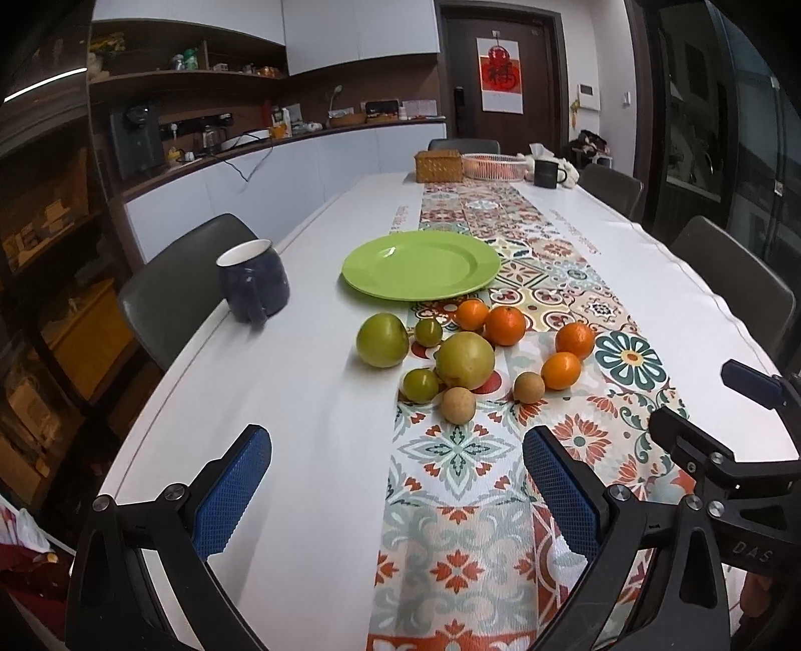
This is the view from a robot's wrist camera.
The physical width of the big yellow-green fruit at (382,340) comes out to 0.05 m.
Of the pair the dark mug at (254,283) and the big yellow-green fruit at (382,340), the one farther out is the dark mug.
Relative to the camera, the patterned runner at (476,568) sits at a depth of 0.15 m.
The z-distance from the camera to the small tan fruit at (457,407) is 0.22 m.
